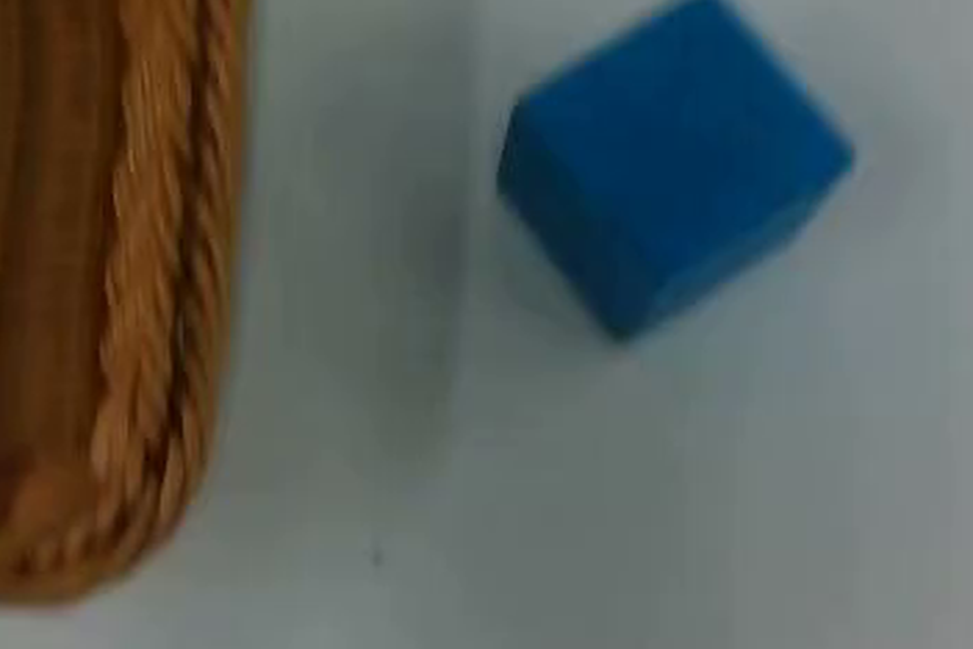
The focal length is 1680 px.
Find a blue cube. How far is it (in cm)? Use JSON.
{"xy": [677, 159], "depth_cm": 34.0}
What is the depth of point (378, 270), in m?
0.39
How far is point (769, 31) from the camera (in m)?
0.40
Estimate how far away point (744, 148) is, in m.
0.34
